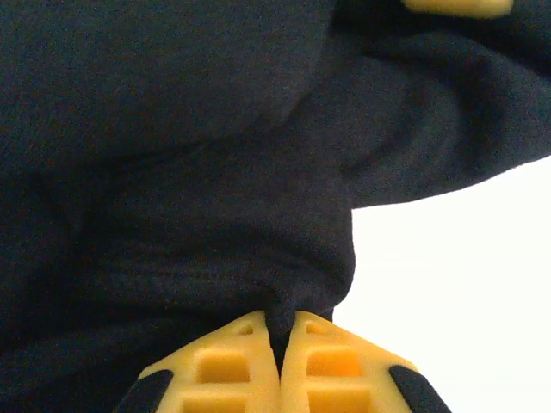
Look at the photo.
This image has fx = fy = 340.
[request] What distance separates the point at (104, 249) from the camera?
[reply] 96 millimetres
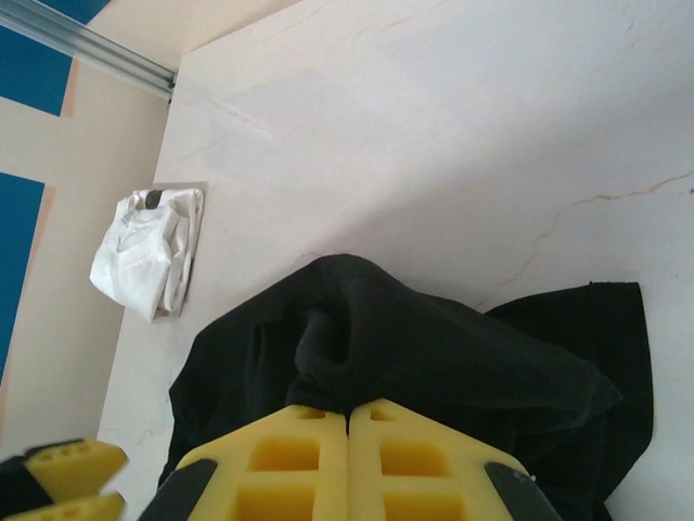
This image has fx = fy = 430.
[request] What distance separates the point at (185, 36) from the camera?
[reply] 631 millimetres
